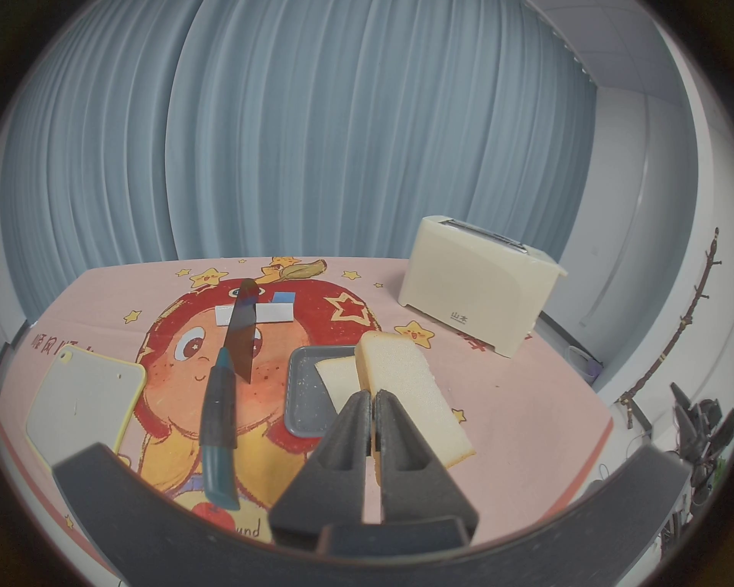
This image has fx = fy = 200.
The teal-handled knife seen at <226, 381> sits 0.13 m from the camera.
Along the camera's viewing axis, point <500, 245> is 0.24 m out.
Of point <386, 358> and point <530, 212>, the one in front from the camera's view is point <386, 358>.
